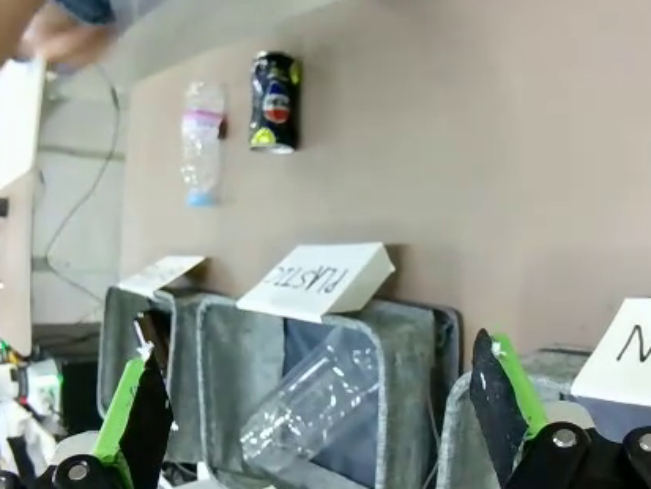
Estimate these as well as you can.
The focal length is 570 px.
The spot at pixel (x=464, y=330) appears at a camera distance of 19.1 inches.
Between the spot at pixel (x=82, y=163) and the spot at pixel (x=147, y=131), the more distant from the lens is the spot at pixel (x=82, y=163).
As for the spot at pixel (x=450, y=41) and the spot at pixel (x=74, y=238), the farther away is the spot at pixel (x=74, y=238).
